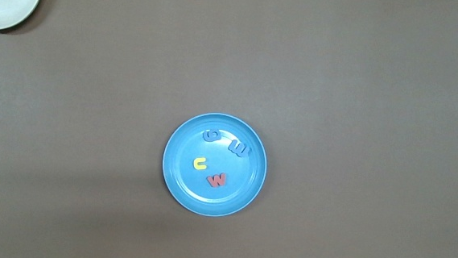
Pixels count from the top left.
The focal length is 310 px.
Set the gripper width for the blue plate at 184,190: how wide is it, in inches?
7.9 inches.
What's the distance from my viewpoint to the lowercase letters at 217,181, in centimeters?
61.3 centimeters.
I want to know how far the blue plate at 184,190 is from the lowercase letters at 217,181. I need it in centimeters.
6.7 centimeters.
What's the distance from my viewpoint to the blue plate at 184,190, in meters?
0.612 meters.
